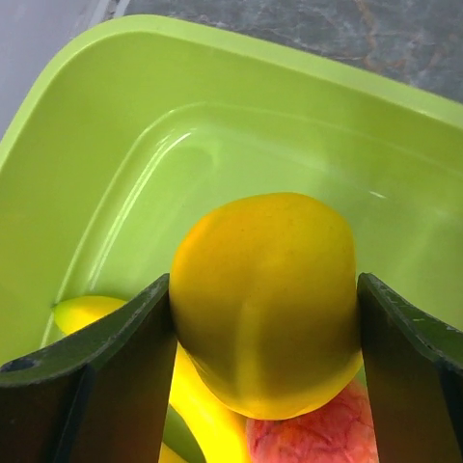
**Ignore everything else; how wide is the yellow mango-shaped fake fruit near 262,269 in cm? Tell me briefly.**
Around 5.6 centimetres across.

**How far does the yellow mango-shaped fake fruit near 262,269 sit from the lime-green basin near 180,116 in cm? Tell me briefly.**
Around 16.3 centimetres.

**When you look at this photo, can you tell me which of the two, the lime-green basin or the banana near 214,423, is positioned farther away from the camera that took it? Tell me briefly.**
The lime-green basin sits farther back.

